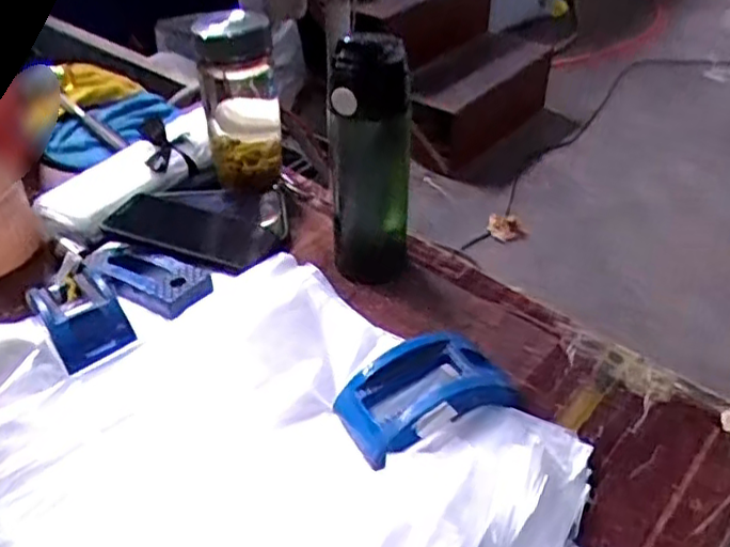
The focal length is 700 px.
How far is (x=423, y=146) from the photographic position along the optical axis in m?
2.366

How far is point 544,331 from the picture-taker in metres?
0.619

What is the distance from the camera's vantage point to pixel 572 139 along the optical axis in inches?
69.07

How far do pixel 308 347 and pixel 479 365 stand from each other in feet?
0.443

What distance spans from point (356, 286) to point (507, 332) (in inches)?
6.04

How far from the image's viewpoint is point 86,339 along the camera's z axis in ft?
1.856

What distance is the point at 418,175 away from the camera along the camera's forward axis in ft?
7.847

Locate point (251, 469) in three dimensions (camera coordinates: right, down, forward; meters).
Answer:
(-0.082, 0.141, 0.505)

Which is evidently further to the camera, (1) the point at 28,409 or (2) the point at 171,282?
(2) the point at 171,282

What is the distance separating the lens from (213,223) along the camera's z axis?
74.1cm

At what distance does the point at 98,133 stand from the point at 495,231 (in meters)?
1.288

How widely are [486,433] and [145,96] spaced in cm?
72.6

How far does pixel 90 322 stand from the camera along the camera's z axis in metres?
0.569

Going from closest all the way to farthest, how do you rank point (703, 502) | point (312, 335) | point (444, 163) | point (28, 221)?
point (703, 502), point (312, 335), point (28, 221), point (444, 163)

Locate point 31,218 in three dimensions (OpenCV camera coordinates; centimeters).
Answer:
(-32.8, -5.4, 69.1)

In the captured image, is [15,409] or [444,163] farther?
[444,163]

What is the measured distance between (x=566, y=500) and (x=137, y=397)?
312 mm

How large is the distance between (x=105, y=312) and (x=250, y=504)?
0.201 meters

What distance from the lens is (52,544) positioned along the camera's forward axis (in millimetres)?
443

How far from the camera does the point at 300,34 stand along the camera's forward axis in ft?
8.166

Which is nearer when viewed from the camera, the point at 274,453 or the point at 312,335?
the point at 274,453

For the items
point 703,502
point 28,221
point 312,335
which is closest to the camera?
point 703,502

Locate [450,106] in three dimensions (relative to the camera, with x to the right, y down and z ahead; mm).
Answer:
(250, -487, 2049)
